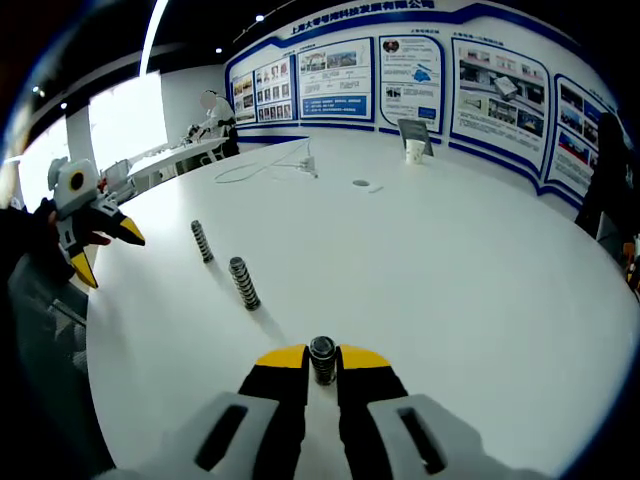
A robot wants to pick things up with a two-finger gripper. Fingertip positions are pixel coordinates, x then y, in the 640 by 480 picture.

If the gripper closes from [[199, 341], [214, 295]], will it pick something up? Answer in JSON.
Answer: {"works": false, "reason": "misses"}

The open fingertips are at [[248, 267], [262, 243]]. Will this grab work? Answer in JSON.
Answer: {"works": false, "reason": "misses"}

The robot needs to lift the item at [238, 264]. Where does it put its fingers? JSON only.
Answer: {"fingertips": [[240, 299], [250, 274]]}

